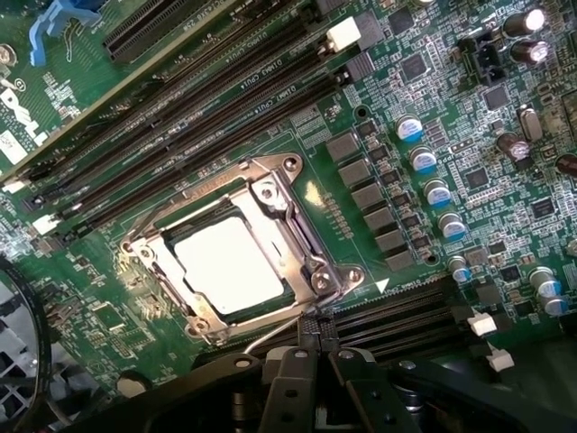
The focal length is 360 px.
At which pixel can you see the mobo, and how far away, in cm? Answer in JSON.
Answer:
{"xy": [434, 117], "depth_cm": 12.4}

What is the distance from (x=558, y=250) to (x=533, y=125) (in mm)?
52

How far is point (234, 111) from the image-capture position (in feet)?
0.44

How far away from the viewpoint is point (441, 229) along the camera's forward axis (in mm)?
135

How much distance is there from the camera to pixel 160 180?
6.05 inches

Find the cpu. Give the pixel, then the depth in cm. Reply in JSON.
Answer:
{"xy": [231, 265], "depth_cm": 15.9}

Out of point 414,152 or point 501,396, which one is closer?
point 501,396

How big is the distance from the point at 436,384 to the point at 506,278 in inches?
2.99

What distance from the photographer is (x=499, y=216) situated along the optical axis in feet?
0.44

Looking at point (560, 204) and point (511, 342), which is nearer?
point (560, 204)

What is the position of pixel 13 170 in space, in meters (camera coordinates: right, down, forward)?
(-0.101, -0.018, 0.129)

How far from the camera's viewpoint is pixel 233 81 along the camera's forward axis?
0.426 feet

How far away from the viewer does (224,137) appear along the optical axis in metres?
0.14

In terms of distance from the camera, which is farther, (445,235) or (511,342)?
(511,342)

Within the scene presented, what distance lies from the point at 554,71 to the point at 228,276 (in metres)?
0.14

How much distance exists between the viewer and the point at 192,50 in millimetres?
112

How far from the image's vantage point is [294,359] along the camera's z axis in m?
0.10

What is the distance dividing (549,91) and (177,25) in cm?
12.9

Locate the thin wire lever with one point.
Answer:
[270, 335]

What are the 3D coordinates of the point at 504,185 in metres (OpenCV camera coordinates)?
(0.079, -0.013, 0.128)
